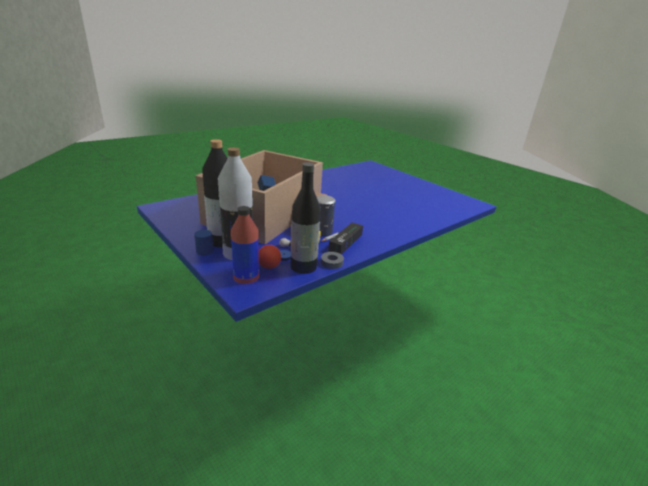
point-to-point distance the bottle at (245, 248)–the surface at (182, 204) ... 0.59 metres.
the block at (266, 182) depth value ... 1.41 metres.
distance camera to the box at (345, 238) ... 1.18 metres.
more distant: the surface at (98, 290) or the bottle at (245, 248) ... The surface at (98, 290).
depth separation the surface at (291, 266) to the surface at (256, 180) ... 0.42 metres.
